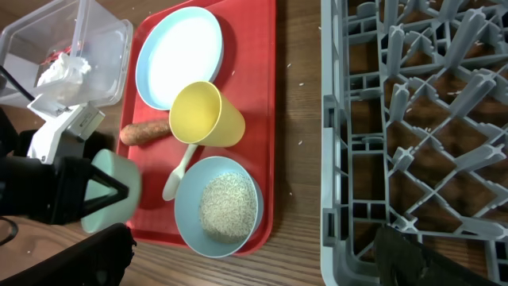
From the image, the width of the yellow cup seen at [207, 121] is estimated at 9.1 centimetres.
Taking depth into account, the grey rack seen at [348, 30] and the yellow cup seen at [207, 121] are 21.2 centimetres apart.
